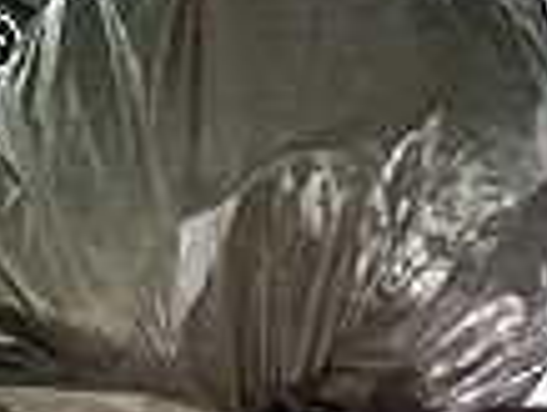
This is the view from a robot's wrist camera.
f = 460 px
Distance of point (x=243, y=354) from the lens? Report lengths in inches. 5.2 inches
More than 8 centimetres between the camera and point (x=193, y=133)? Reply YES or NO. YES
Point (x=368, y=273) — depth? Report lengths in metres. 0.134 metres
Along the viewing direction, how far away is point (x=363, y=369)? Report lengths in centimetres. 13.7 centimetres
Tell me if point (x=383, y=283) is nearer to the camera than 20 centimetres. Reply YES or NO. YES
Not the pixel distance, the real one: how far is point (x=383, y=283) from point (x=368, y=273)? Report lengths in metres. 0.005 metres
